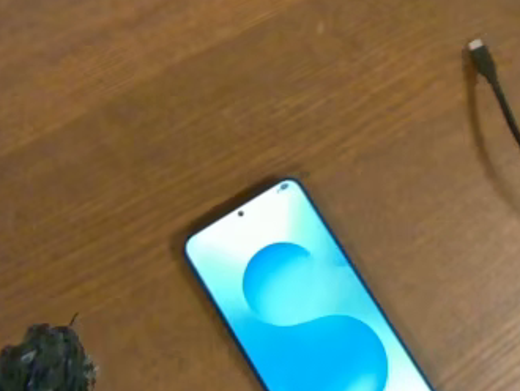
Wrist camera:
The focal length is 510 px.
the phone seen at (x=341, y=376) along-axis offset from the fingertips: 12.9 centimetres
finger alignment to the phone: 0.3 centimetres right; 14.3 centimetres down
